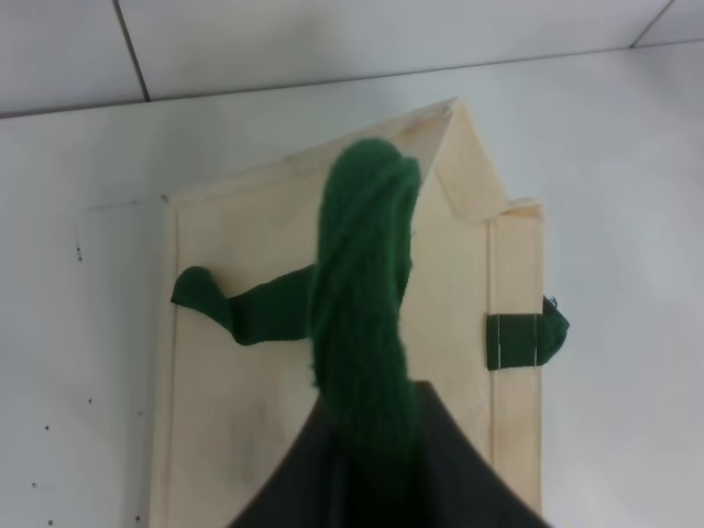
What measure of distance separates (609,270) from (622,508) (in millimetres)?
173

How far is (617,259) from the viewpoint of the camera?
0.52 m

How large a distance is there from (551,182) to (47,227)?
382 millimetres

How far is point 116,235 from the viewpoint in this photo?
49.0 centimetres

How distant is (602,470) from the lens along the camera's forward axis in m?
0.48

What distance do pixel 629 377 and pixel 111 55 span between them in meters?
0.43

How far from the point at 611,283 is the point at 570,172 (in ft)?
0.31

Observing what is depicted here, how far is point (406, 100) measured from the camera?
0.54 meters

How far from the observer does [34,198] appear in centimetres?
49.2

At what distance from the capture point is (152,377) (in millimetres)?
467

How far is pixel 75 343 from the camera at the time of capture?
0.47 m

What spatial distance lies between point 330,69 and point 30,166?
235 millimetres

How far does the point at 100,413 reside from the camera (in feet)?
1.50

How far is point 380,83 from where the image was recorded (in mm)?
542

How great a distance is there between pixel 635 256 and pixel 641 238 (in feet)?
0.06

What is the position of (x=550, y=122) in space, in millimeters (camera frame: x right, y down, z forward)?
(162, -112, 546)

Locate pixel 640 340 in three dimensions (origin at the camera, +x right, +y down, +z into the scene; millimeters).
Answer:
(218, 60, 507)

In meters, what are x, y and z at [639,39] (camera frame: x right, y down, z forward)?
(0.240, -0.184, 0.560)
